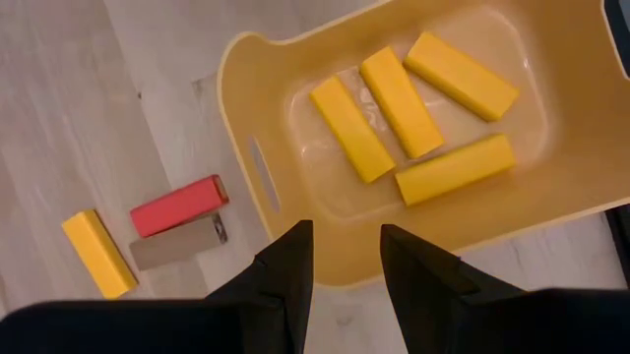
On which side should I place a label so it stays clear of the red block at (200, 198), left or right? right
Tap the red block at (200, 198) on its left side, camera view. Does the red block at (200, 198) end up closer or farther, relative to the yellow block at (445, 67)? closer
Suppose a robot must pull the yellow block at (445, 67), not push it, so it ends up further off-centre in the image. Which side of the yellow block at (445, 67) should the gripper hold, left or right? right
